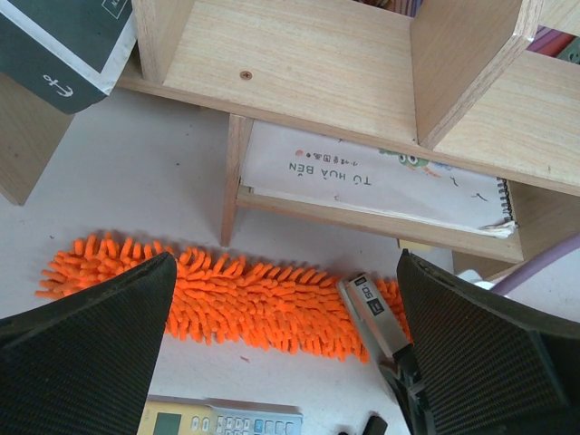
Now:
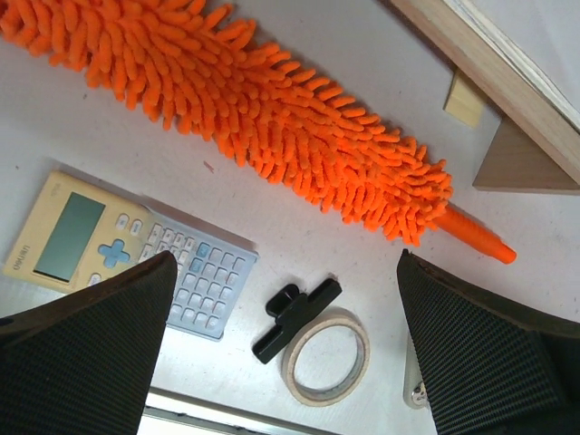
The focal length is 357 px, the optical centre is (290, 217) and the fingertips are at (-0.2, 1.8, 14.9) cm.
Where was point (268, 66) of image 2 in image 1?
[260, 278]
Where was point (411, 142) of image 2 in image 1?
[380, 282]
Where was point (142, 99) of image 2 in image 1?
[189, 330]
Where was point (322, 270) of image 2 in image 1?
[362, 411]
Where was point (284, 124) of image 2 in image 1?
[284, 309]
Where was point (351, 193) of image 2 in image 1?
[353, 338]
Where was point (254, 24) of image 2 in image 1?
[243, 257]
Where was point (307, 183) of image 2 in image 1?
[317, 343]
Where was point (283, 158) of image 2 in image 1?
[291, 332]
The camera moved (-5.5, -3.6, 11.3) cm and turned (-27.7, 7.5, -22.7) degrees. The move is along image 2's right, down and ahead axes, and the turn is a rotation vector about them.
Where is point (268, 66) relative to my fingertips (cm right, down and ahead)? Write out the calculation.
Same point in image 1: (260, 278)
Lens distortion: small
Without the rotation = (260, 278) rotated by (27.7, -7.5, 22.7) degrees = (223, 77)
Disparity in x = 223 − 268 = -45 px
Pixels from centre = 223 − 290 = -67 px
Depth = (focal length × move right − pixels from centre × move ahead) / disparity = (357 × (-5.5) − (-67) × 11.3) / (-45) = (-1963.5 − (-757.1)) / (-45) = -1206.4 / (-45) = 26.8 cm
Right of the camera = (x − centre x) × depth / focal length = (268 − 290) × 26.8 / 357 = -1.7 cm
Down from the camera = (y − centre y) × depth / focal length = (66 − 217) × 26.8 / 357 = -11.3 cm
From the fingertips = (right, down, depth) − fingertips = (-1.7, -11.3, 26.8) − (-0.2, 1.8, 14.9) = (-1.5, -13.1, 11.9) cm
If I closed now, would that point be between the fingertips? no
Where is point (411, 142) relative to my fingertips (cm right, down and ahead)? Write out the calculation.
Same point in image 1: (380, 282)
Lens distortion: small
Without the rotation = (380, 282) rotated by (27.7, -7.5, 22.7) degrees = (335, 131)
Disparity in x = 335 − 411 = -76 px
Pixels from centre = 335 − 290 = 45 px
Depth = (focal length × move right − pixels from centre × move ahead) / disparity = (357 × (-5.5) − 45 × 11.3) / (-76) = (-1963.5 − 508.5) / (-76) = -2472 / (-76) = 32.5 cm
Right of the camera = (x − centre x) × depth / focal length = (411 − 290) × 32.5 / 357 = 11.0 cm
Down from the camera = (y − centre y) × depth / focal length = (142 − 217) × 32.5 / 357 = -6.8 cm
From the fingertips = (right, down, depth) − fingertips = (11.0, -6.8, 32.5) − (-0.2, 1.8, 14.9) = (11.2, -8.6, 17.6) cm
If I closed now, would that point be between the fingertips? no
